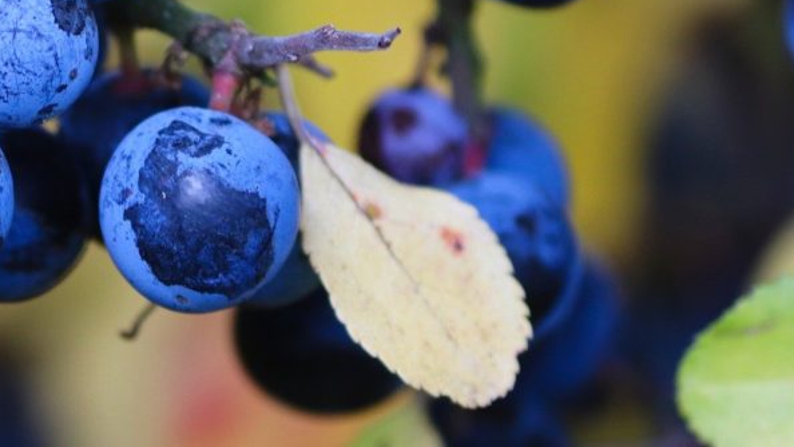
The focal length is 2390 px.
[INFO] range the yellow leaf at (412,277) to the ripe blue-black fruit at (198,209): 0.019 meters
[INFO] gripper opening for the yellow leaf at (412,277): 0.011 meters
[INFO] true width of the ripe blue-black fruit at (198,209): 0.012 meters
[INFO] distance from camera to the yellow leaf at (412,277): 0.152 meters
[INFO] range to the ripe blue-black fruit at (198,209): 0.140 meters
